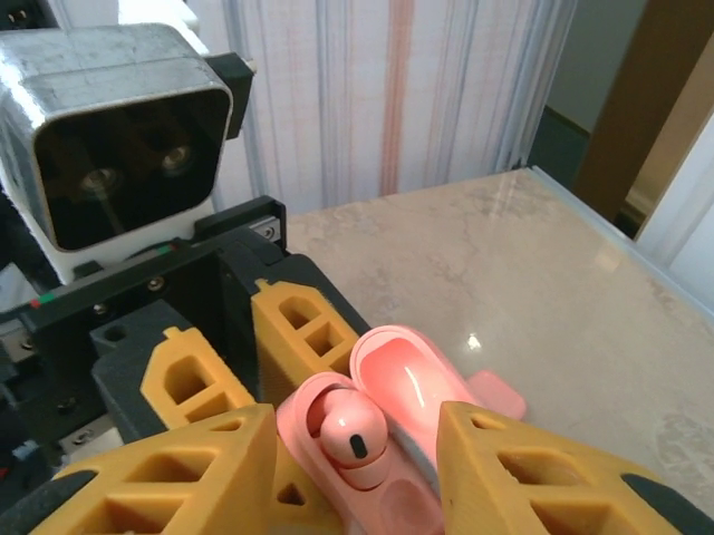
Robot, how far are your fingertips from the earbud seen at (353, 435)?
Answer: The gap is 0.4 cm.
